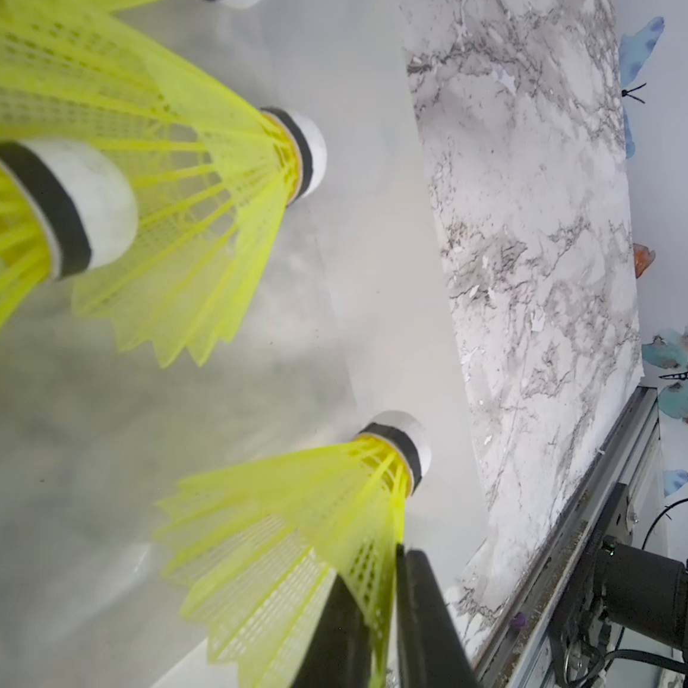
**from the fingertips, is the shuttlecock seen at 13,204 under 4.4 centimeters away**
Nope.

